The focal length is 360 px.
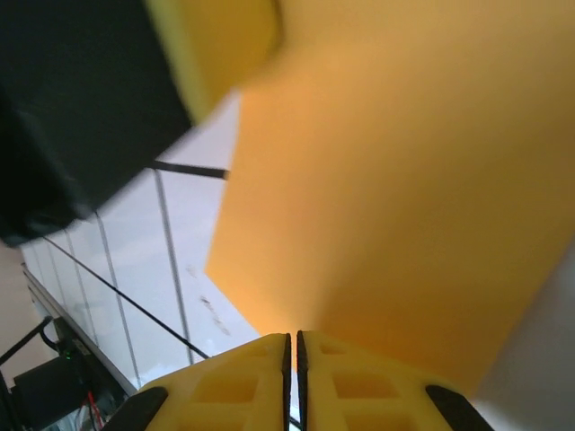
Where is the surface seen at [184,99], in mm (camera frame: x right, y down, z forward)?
(-22, -26, 76)

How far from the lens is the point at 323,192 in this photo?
101 millimetres

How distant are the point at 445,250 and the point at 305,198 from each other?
0.138 feet

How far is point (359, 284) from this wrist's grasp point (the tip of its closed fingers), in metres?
0.026

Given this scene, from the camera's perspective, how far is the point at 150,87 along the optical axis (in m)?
0.072

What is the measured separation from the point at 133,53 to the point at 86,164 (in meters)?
0.025

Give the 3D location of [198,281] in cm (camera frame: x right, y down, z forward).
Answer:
(-4.2, 3.0, 16.9)

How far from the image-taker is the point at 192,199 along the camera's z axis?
0.153 metres

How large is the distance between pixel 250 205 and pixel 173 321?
114mm

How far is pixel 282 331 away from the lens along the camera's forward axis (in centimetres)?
13.2

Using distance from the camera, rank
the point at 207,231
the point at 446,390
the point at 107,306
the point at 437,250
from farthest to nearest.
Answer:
the point at 107,306 > the point at 207,231 > the point at 437,250 > the point at 446,390

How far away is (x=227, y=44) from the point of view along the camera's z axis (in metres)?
0.079

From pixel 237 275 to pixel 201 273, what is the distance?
0.029 m

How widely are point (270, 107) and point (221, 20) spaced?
3.3 cm

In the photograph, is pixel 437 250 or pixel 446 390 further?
pixel 437 250

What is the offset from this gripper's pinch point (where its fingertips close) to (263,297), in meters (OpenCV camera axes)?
(-0.011, -0.005, 0.042)

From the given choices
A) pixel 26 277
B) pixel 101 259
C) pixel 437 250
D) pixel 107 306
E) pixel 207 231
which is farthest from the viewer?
pixel 26 277

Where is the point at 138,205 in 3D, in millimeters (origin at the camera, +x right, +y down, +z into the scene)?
(-81, -8, 194)

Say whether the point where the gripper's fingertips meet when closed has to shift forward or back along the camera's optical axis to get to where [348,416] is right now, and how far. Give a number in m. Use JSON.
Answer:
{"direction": "back", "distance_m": 0.037}

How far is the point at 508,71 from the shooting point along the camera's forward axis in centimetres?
6.4

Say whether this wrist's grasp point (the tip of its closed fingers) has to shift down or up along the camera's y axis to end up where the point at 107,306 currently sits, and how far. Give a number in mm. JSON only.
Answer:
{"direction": "down", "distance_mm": 39}

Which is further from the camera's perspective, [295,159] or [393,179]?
[295,159]

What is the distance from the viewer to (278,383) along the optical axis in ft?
0.214

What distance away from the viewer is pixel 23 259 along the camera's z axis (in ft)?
1.983

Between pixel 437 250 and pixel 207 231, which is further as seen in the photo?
pixel 207 231

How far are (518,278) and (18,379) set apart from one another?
1.540 feet

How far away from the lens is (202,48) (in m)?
0.073
